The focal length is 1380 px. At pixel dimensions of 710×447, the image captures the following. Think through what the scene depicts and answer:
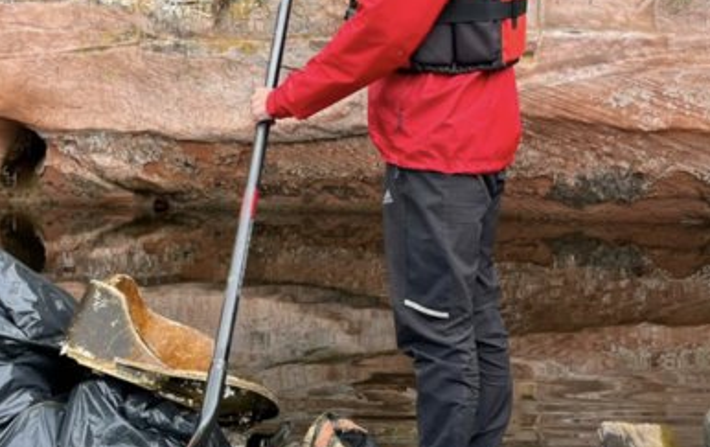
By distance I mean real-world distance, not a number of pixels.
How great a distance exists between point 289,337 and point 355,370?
78cm

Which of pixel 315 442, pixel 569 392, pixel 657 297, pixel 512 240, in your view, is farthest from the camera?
pixel 512 240

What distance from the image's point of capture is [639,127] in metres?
9.92

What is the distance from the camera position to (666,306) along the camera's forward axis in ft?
25.8

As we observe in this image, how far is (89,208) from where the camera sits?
36.5 ft

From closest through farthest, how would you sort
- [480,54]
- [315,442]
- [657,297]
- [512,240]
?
[480,54], [315,442], [657,297], [512,240]

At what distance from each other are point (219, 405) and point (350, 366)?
220cm

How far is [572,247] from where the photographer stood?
952 cm

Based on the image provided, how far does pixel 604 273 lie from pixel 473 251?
5.04 meters

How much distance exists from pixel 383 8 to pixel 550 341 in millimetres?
3775

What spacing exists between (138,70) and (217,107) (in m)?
0.70

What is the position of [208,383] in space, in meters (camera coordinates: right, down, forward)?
(-0.45, 0.49, 4.28)

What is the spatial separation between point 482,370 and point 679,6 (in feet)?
19.9

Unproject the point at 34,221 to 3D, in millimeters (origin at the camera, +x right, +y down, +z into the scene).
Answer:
(-2514, -11, 10738)

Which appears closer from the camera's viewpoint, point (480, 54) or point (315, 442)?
point (480, 54)

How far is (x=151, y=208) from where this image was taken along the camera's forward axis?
36.2 feet

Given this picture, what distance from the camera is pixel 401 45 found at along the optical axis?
374 cm

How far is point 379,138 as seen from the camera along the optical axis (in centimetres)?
403

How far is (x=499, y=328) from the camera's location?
13.8 ft

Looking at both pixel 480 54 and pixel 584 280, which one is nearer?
pixel 480 54

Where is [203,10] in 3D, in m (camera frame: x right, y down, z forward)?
(-1.15, -1.62, 10.39)

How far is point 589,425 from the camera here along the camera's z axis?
5674 mm

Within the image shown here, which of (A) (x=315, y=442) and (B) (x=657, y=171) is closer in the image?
(A) (x=315, y=442)
